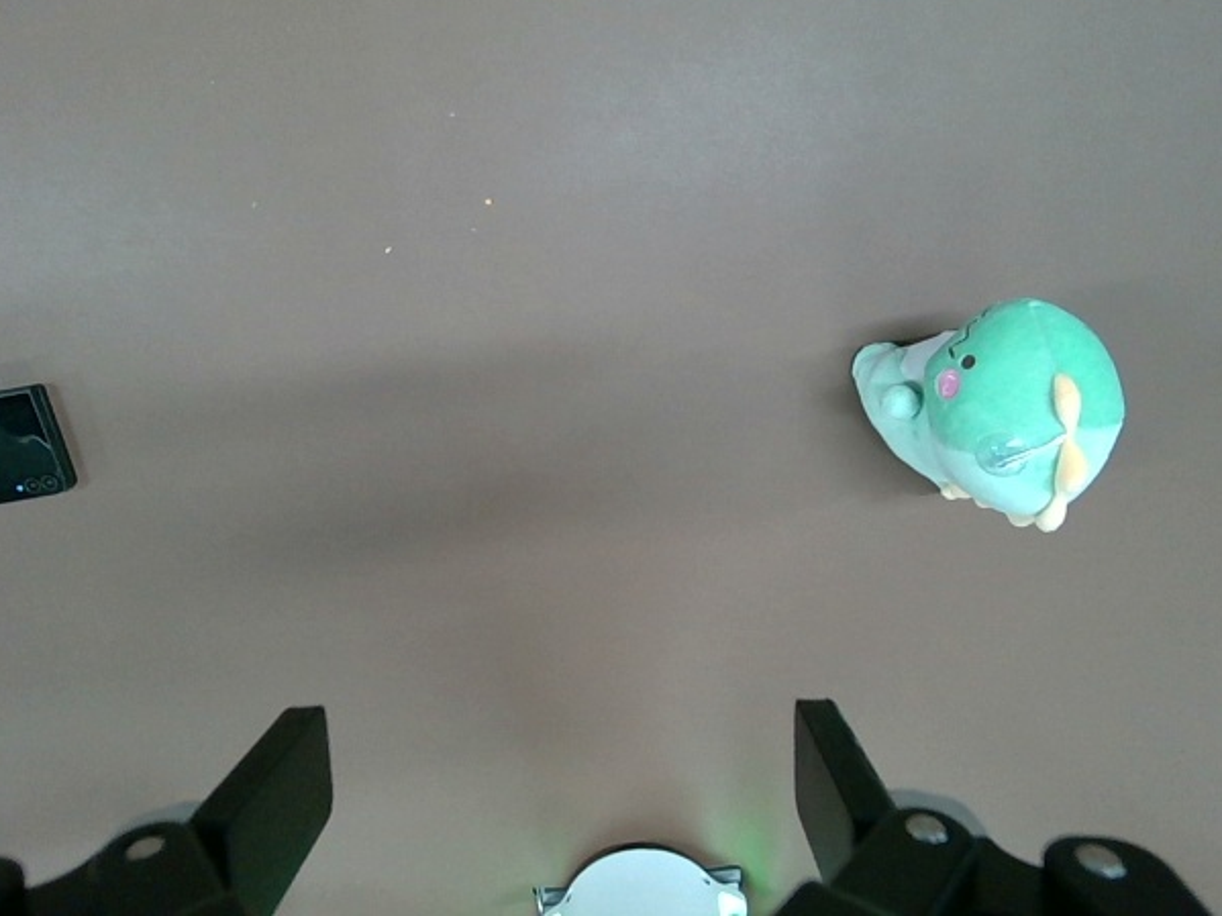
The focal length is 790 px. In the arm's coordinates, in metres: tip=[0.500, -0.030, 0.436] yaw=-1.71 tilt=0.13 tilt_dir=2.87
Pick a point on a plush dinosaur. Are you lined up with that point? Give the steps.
Plush dinosaur: at (1002, 406)
Spot straight below the gripper: (603, 367)
Error right in the image ≈ 0.221 m
Error up in the image ≈ 0.004 m
Image right, in the arm's axes = (cos(yaw), sin(yaw)) = (cos(-1.71), sin(-1.71)) = (-0.139, -0.990)
Image up, in the arm's axes = (-sin(yaw), cos(yaw)) = (0.990, -0.139)
Move = error right · image right + error up · image up = 0.221 · (-0.139, -0.990) + 0.004 · (0.990, -0.139) = (-0.027, -0.219) m
New position = tip + move = (0.500, -0.030) + (-0.027, -0.219) = (0.473, -0.249) m
Length of the move = √((-0.027)² + (-0.219)²) = 0.221 m
Lined up (within 0.02 m)? 0.221 ≥ 0.02, so no
